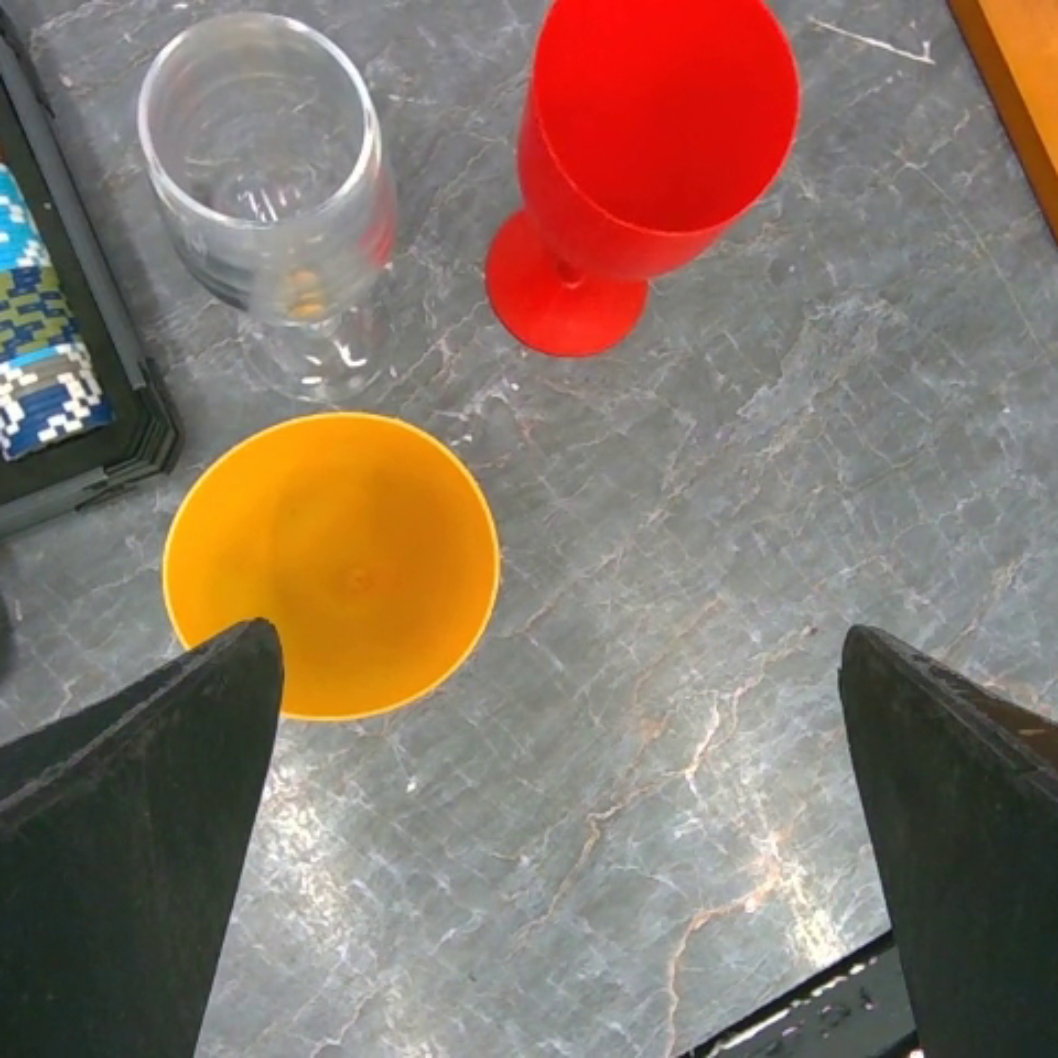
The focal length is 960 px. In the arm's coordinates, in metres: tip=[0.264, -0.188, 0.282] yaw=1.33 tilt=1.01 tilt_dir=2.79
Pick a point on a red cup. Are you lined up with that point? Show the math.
Red cup: at (655, 137)
Spot straight below the gripper: (471, 650)
Error right in the image: about 0.059 m
Error up in the image: about 0.180 m
Image right, in the arm's axes = (cos(yaw), sin(yaw)) = (cos(1.33), sin(1.33)) = (0.238, 0.971)
Image up, in the arm's axes = (-sin(yaw), cos(yaw)) = (-0.971, 0.238)
Move = error right * image right + error up * image up = 0.059 * (0.238, 0.971) + 0.180 * (-0.971, 0.238) = (-0.161, 0.100) m
Target = tip + move = (0.264, -0.188) + (-0.161, 0.100) = (0.103, -0.088) m
Length of the move = sqrt((-0.161)^2 + 0.100^2) = 0.190 m
Lined up (within 0.02 m)? 0.190 >= 0.02, so no
